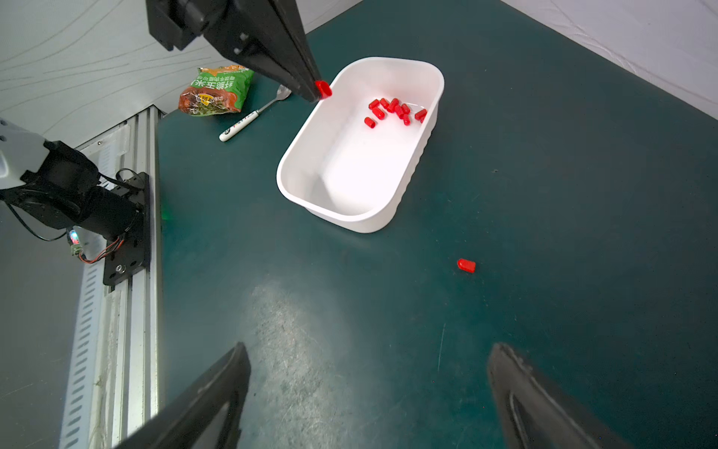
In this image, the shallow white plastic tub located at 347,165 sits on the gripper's left.
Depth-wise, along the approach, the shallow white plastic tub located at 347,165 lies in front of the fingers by 33.0 cm.
